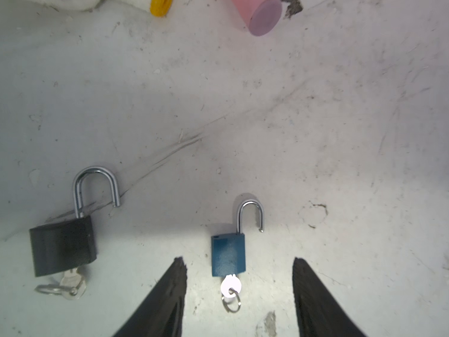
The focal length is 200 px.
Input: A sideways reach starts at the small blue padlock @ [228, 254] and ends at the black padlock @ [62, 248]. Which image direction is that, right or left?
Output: Left.
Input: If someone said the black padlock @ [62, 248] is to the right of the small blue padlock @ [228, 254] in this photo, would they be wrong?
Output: Yes.
